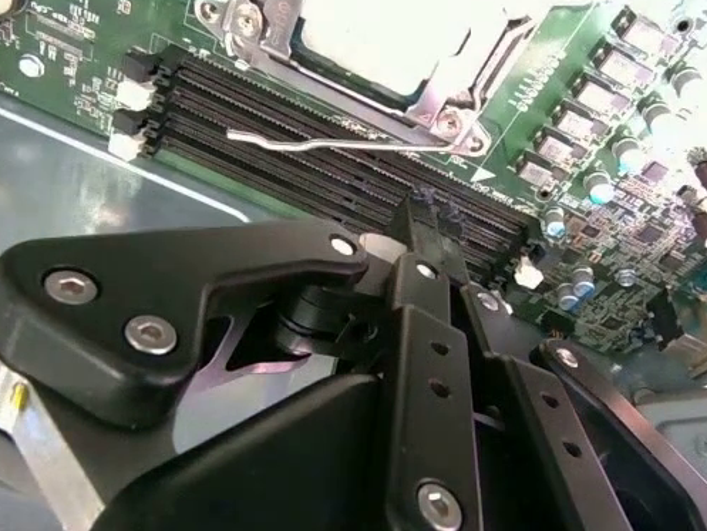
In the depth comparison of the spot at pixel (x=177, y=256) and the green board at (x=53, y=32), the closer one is the spot at pixel (x=177, y=256).
